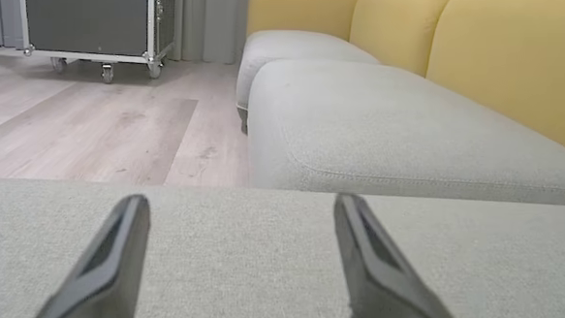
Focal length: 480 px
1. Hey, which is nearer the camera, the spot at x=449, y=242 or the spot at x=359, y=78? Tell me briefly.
The spot at x=449, y=242 is closest.
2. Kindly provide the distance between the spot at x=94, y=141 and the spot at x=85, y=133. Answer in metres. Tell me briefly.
I'd say 0.10 metres.
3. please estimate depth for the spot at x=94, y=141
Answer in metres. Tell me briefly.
Depth: 1.68 metres.
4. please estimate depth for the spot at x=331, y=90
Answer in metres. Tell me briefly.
Estimated at 1.08 metres.
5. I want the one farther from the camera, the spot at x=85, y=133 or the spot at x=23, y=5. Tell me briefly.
The farther one is the spot at x=23, y=5.
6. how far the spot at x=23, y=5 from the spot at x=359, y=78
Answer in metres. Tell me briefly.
Around 2.03 metres, point to point.
